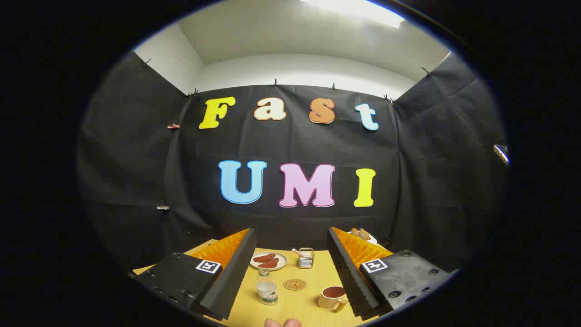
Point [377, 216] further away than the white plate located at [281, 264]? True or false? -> True.
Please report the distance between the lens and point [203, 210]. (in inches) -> 32.2 inches.
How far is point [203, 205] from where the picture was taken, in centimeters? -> 82.5 centimeters.
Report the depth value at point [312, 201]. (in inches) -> 34.6 inches.
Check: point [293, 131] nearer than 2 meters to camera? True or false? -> True.
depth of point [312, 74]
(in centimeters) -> 114.4 centimeters.
